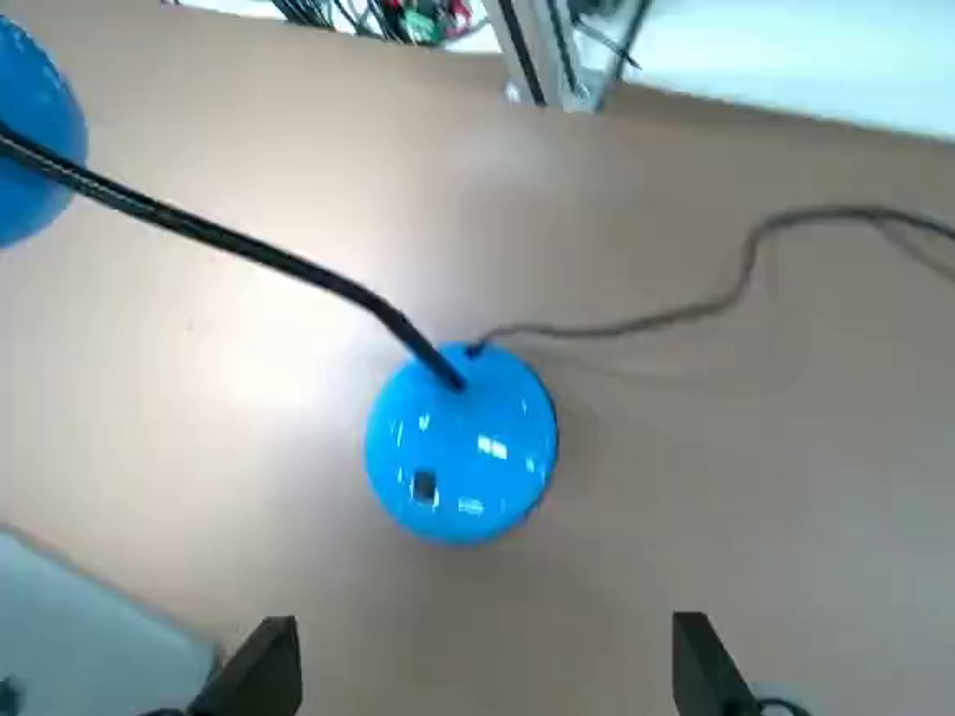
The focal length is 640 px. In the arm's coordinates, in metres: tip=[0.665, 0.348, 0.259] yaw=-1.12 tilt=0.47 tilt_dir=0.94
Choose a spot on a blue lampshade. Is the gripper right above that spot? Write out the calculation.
Blue lampshade: at (38, 102)
Where the gripper would land: (610, 599)
Error right in the picture: about -0.171 m
Error up in the picture: about 0.179 m
Picture right, in the arm's axes = (cos(yaw), sin(yaw)) = (cos(-1.12), sin(-1.12)) = (0.436, -0.900)
Picture up, in the arm's axes = (-sin(yaw), cos(yaw)) = (0.900, 0.436)
Move = error right * picture right + error up * picture up = -0.171 * (0.436, -0.900) + 0.179 * (0.900, 0.436) = (0.087, 0.232) m
Target = tip + move = (0.665, 0.348) + (0.087, 0.232) = (0.752, 0.580) m
Distance to move = sqrt(0.087^2 + 0.232^2) = 0.248 m
Lined up (within 0.02 m)? 0.248 >= 0.02, so no
